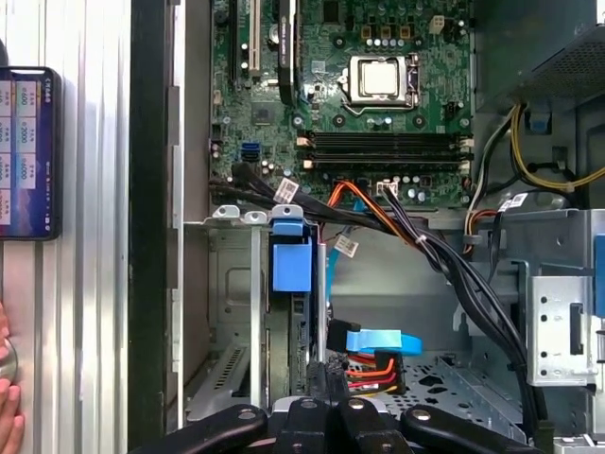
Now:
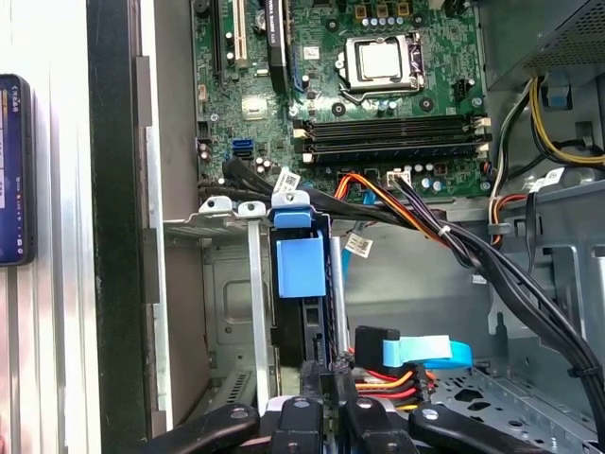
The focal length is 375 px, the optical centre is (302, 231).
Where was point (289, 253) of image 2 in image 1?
[283, 256]
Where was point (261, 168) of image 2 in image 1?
[266, 170]
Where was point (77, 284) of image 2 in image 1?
[96, 260]
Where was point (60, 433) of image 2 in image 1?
[76, 389]
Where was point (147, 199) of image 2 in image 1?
[172, 204]
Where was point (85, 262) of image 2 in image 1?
[104, 241]
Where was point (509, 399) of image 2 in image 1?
[463, 386]
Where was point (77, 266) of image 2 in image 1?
[96, 244]
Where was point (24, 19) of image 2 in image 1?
[58, 15]
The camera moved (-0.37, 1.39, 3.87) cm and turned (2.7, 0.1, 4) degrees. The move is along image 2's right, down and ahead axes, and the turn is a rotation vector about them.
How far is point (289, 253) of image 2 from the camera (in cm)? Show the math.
In image 1: (283, 256)
Lens distortion: small
Corrected for the turn = (283, 256) rotated by (-2.7, -0.1, -4) degrees = (285, 275)
Disparity in y = 275 - 253 = 22 px
Pixels from centre = 275 - 231 = 44 px
Depth = (focal length × move down - pixels from centre × move ahead) / disparity = (375 × 1.39 - 44 × 3.87) / 22 = (521.25 - 170.28) / 22 = 350.97 / 22 = 16.0 cm
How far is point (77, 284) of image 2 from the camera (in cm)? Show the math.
In image 1: (96, 260)
Lens distortion: small
Corrected for the turn = (96, 260) rotated by (-2.7, -0.1, -4) degrees = (97, 292)
Disparity in x = 97 - 77 = 20 px
Pixels from centre = 97 - 302 = -205 px
Depth = (focal length × move right - pixels from centre × move ahead) / disparity = (375 × (-0.37) - (-205) × 3.87) / 20 = (-138.75 - (-793.35)) / 20 = 654.6 / 20 = 32.7 cm
